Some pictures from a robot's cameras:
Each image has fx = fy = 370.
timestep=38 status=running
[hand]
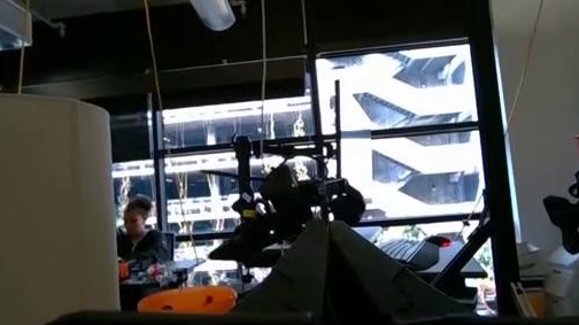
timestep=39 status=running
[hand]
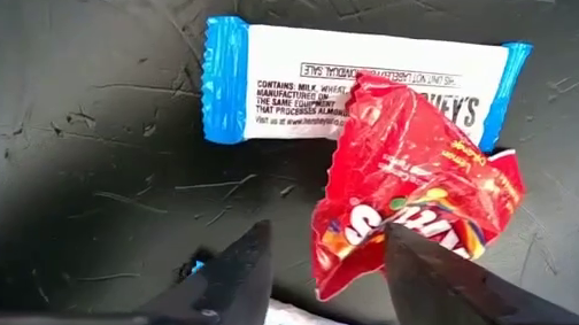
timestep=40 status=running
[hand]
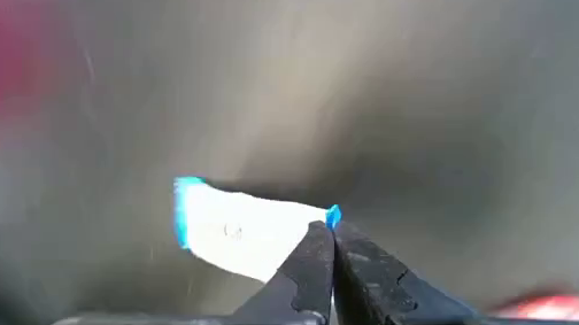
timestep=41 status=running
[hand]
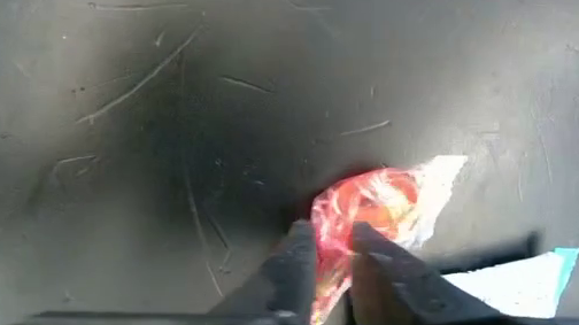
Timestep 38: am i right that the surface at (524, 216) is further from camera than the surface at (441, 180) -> No.
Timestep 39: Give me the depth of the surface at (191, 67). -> Roughly 0.11 meters.
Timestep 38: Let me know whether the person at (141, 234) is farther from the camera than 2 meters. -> Yes.
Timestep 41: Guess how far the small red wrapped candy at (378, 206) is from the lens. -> Maybe 0.12 meters.
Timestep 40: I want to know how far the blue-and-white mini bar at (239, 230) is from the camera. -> About 0.15 meters from the camera.
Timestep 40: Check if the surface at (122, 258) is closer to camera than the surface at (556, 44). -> No.
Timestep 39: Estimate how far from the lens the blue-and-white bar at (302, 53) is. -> 0.10 meters, roughly.
